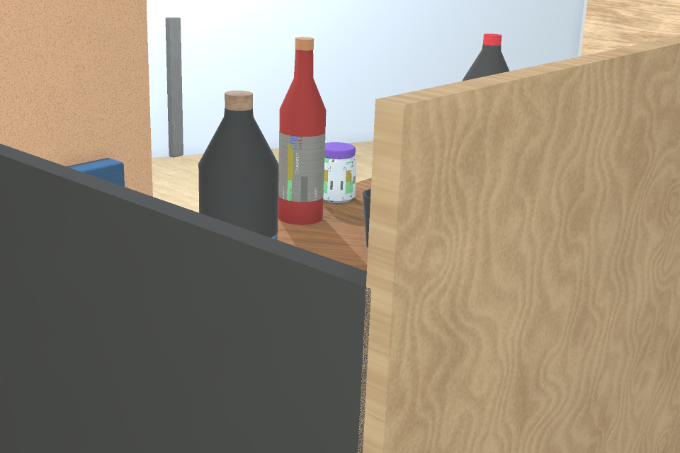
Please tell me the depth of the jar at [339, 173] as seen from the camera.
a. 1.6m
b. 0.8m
a

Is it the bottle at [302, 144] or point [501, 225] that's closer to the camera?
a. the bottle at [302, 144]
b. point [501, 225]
b

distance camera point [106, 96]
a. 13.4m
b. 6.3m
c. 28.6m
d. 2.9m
d

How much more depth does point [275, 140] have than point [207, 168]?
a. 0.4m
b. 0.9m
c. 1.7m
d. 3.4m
d

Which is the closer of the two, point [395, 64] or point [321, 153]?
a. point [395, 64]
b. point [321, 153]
b

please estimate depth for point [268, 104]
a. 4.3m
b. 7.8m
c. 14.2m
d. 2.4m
a

